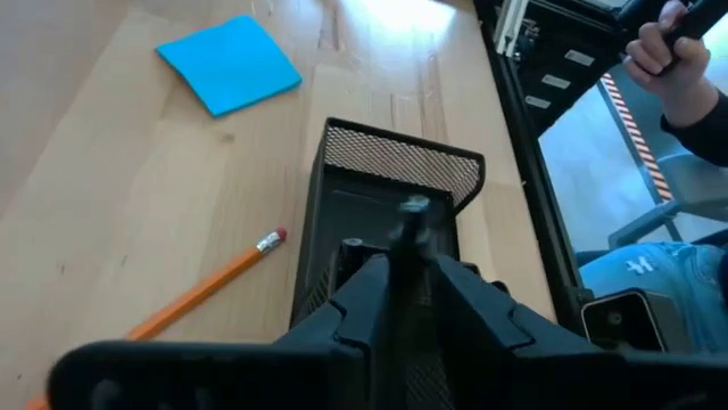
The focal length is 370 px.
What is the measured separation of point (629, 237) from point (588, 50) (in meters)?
0.579

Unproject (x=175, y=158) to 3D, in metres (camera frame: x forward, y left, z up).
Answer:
(0.226, 0.118, 0.031)

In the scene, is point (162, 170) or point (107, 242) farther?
point (162, 170)

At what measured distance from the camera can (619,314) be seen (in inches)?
8.91

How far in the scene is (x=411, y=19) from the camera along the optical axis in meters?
0.405

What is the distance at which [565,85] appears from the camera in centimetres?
57.1

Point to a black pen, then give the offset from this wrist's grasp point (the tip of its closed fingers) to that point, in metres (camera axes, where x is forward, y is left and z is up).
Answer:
(406,232), offset (-0.008, -0.001, 0.012)

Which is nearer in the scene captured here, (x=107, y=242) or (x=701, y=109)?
(x=107, y=242)

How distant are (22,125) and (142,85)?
0.069 metres

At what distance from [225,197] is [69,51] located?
0.146m

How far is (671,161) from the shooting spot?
62.8 centimetres

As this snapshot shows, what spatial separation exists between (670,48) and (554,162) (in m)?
1.475

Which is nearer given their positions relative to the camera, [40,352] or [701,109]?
[40,352]

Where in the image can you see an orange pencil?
(211, 284)

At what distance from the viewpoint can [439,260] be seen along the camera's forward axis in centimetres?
10.0

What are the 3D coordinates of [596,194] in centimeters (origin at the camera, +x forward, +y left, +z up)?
(176.0, -110.4, 6.9)

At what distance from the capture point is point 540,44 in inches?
20.56

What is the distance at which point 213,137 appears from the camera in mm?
243

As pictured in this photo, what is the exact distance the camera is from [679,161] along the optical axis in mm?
619
